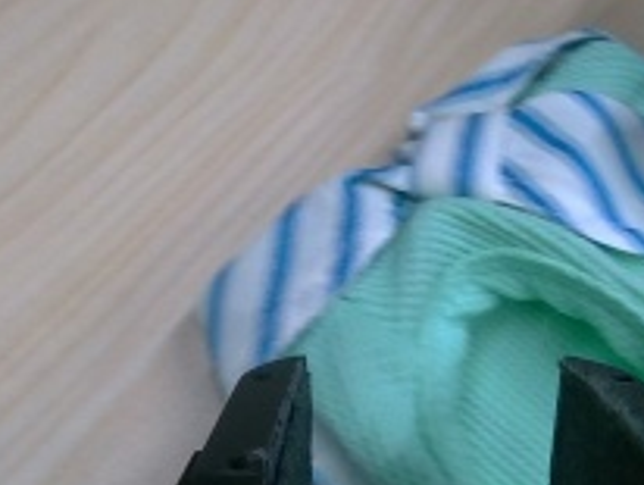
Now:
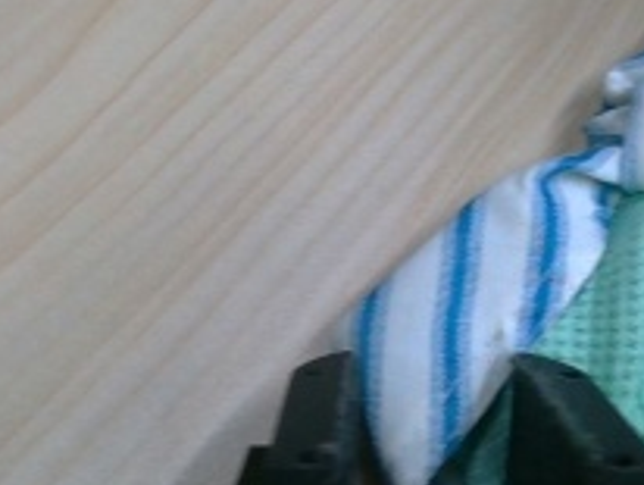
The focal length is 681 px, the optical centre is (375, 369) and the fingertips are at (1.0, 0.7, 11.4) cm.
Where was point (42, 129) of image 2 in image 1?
[3, 172]
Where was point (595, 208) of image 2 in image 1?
[387, 206]
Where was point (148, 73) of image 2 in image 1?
[84, 132]
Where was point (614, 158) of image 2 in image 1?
[404, 173]
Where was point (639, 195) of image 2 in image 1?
[419, 199]
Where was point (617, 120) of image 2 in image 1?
[414, 147]
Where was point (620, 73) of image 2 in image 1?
[421, 113]
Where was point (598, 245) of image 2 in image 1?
[388, 228]
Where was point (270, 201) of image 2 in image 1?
[169, 224]
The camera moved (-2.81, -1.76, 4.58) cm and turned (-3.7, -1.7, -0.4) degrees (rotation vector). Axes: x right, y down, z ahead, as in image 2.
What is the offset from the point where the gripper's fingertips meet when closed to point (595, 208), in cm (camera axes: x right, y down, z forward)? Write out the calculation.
In image 1: (387, 206)
Lens distortion: small
Corrected for the turn = (387, 206) rotated by (3.7, 1.7, 0.4) degrees = (409, 159)
Disparity in x = 409 - 595 = -186 px
Pixels from centre = 409 - 375 = 34 px
Depth = (focal length * move right - pixels from centre * move ahead) / disparity = (681 * (-2.81) - 34 * 4.58) / (-186) = (-1913.61 - 155.72) / (-186) = -2069.33 / (-186) = 11.1 cm
Right of the camera = (x - centre x) * depth / focal length = (595 - 375) * 11.1 / 681 = 3.6 cm
Down from the camera = (y - centre y) * depth / focal length = (208 - 369) * 11.1 / 681 = -2.6 cm
Offset = (right, down, depth) - fingertips = (3.6, -2.6, 11.1) - (1.0, 0.7, 11.4) = (2.6, -3.3, -0.3) cm
Between the fingers? no
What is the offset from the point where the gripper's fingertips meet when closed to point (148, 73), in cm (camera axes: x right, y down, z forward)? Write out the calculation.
In image 1: (84, 132)
Lens distortion: small
Corrected for the turn = (84, 132) rotated by (3.7, 1.7, 0.4) degrees = (103, 83)
Disparity in x = 103 - 148 = -45 px
Pixels from centre = 103 - 375 = -272 px
Depth = (focal length * move right - pixels from centre * move ahead) / disparity = (681 * (-2.81) - (-272) * 4.58) / (-45) = (-1913.61 - (-1245.76)) / (-45) = -667.85 / (-45) = 14.8 cm
Right of the camera = (x - centre x) * depth / focal length = (148 - 375) * 14.8 / 681 = -4.9 cm
Down from the camera = (y - centre y) * depth / focal length = (73 - 369) * 14.8 / 681 = -6.4 cm
Offset = (right, down, depth) - fingertips = (-4.9, -6.4, 14.8) - (1.0, 0.7, 11.4) = (-5.9, -7.1, 3.4) cm
Between the fingers? no
